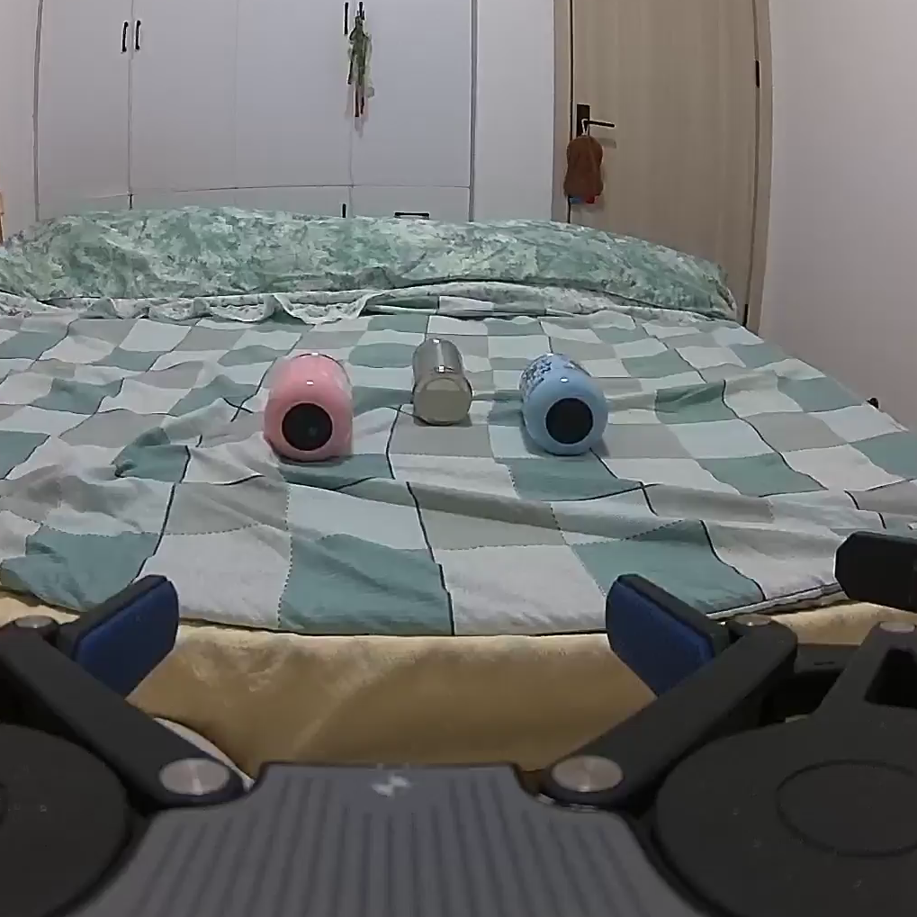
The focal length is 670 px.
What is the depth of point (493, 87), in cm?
216.7
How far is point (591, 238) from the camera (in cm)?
136.5
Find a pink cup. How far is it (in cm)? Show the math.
Pixel: (309, 389)
Opposite edges: (265, 407), (352, 407)
Apparent size = 352 - 265 = 87 px
Physical size ≈ 7.7 cm
Depth = focal length * physical size / apparent size = 670 * 7.7 / 87 = 59.3 cm
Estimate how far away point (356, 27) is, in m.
2.087
